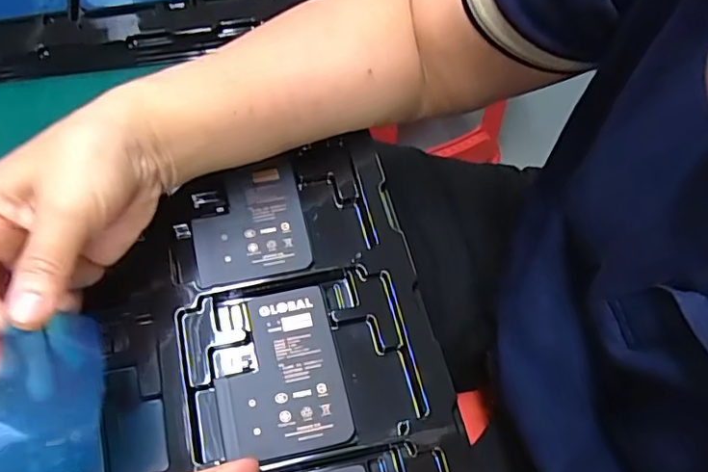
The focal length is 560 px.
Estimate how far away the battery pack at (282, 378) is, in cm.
29.8
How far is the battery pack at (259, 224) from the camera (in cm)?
33.6
